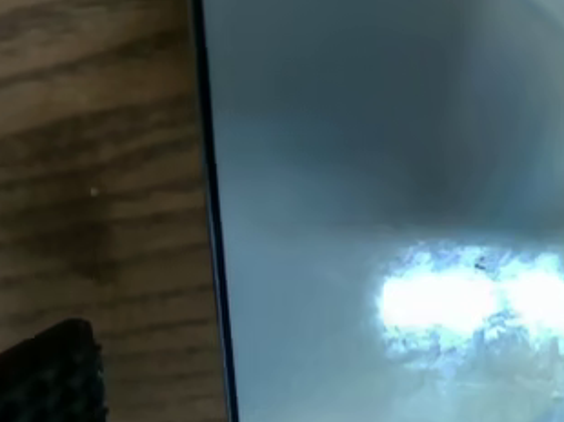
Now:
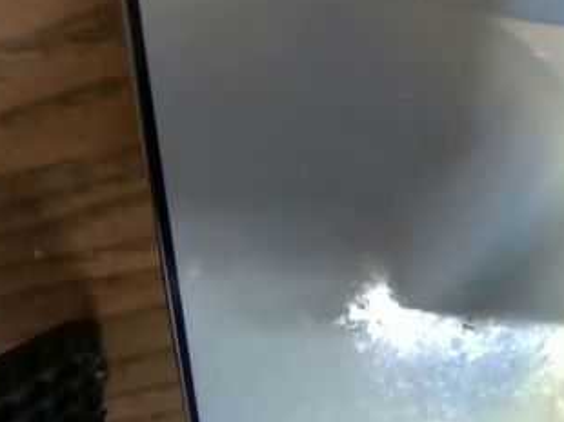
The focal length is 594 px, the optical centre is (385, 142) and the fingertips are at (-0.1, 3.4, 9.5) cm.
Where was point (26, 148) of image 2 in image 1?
[89, 94]
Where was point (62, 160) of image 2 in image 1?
[121, 106]
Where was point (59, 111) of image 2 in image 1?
[120, 61]
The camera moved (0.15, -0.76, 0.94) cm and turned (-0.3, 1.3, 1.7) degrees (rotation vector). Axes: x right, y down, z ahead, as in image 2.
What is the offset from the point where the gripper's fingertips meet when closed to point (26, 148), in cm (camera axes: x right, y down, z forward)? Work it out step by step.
In image 1: (89, 94)
Lens distortion: small
Corrected for the turn = (89, 94) rotated by (0.3, -1.3, -1.7) degrees = (70, 99)
Disparity in y = 99 - 148 = -49 px
Pixels from centre = 99 - 142 = -43 px
Depth = (focal length · move down - pixels from centre · move ahead) / disparity = (594 · (-0.76) - (-43) · 0.94) / (-49) = (-451.44 - (-40.42)) / (-49) = -411.02 / (-49) = 8.4 cm
Right of the camera = (x - centre x) · depth / focal length = (26 - 385) · 8.4 / 594 = -5.1 cm
Down from the camera = (y - centre y) · depth / focal length = (148 - 142) · 8.4 / 594 = 0.1 cm
From the fingertips = (right, down, depth) - fingertips = (-5.1, 0.1, 8.4) - (-0.1, 3.4, 9.5) = (-5.0, -3.3, -1.1) cm
Is that point where the fingertips would close? no
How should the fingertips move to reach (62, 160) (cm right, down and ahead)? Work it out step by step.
In image 1: (121, 106)
Lens distortion: small
Corrected for the turn = (121, 106) rotated by (0.3, -1.3, -1.7) degrees = (104, 111)
Disparity in y = 111 - 160 = -49 px
Pixels from centre = 111 - 142 = -31 px
Depth = (focal length · move down - pixels from centre · move ahead) / disparity = (594 · (-0.76) - (-31) · 0.94) / (-49) = (-451.44 - (-29.14)) / (-49) = -422.3 / (-49) = 8.6 cm
Right of the camera = (x - centre x) · depth / focal length = (62 - 385) · 8.6 / 594 = -4.7 cm
Down from the camera = (y - centre y) · depth / focal length = (160 - 142) · 8.6 / 594 = 0.3 cm
From the fingertips = (right, down, depth) - fingertips = (-4.7, 0.3, 8.6) - (-0.1, 3.4, 9.5) = (-4.6, -3.1, -0.9) cm
Is that point where the fingertips would close? no
